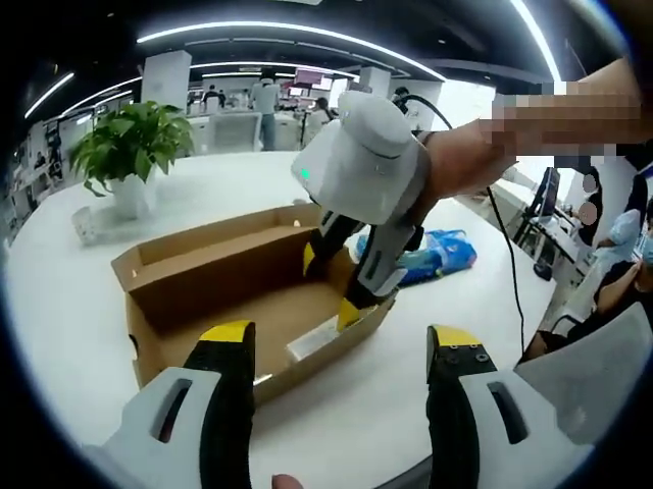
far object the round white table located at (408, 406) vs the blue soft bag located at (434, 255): the blue soft bag
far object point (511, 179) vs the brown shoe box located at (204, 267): point (511, 179)
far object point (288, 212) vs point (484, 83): point (484, 83)
